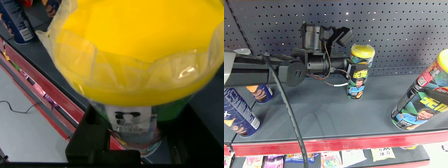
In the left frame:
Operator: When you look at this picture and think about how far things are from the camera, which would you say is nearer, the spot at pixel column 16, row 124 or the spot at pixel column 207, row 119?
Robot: The spot at pixel column 207, row 119
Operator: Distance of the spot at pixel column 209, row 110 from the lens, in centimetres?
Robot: Approximately 32.0 centimetres
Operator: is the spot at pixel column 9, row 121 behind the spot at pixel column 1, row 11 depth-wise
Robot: Yes
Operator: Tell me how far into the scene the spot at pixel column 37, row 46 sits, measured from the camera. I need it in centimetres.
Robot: Approximately 48.1 centimetres
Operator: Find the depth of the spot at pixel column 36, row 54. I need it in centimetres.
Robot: Approximately 46.0 centimetres
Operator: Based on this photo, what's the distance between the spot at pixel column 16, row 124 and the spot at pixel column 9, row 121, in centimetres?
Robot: Approximately 7.0 centimetres
